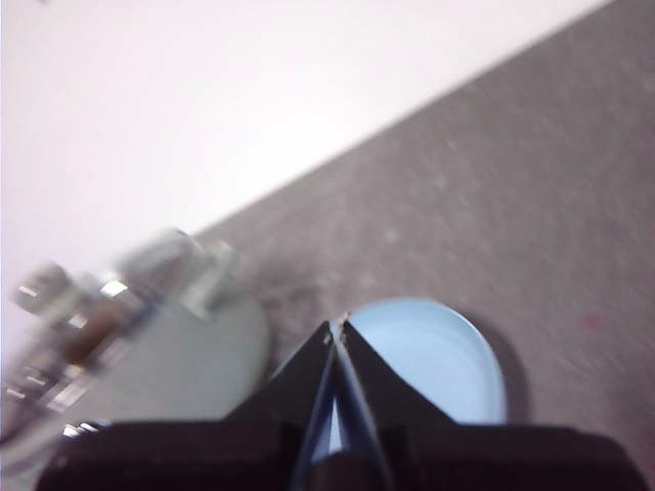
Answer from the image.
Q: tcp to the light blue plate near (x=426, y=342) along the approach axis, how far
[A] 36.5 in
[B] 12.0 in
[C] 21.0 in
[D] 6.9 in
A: [D] 6.9 in
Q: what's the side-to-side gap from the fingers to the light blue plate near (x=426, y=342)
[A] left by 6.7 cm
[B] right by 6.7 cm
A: [B] right by 6.7 cm
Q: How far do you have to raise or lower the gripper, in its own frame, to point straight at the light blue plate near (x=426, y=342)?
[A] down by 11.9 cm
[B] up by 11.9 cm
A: [A] down by 11.9 cm
